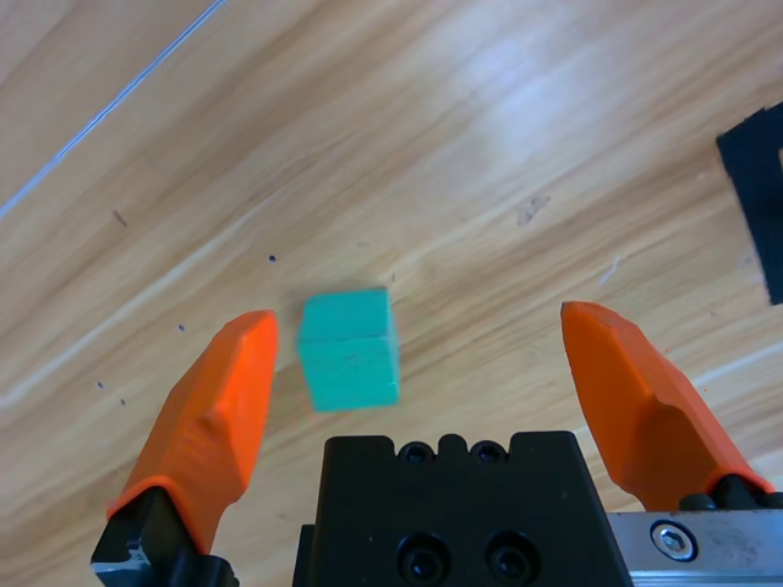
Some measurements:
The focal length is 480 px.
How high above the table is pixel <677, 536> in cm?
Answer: Around 16.5 centimeters
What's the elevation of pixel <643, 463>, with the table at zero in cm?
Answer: Around 13.9 centimeters
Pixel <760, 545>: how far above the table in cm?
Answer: Around 16.6 centimeters
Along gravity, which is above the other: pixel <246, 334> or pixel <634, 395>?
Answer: Pixel <634, 395>
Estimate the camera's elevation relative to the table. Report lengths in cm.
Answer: Around 20.3 centimeters
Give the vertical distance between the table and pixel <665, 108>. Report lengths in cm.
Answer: Around 0.0 centimeters
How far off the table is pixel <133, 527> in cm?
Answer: Around 16.0 centimeters
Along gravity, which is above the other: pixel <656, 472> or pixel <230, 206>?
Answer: Pixel <656, 472>
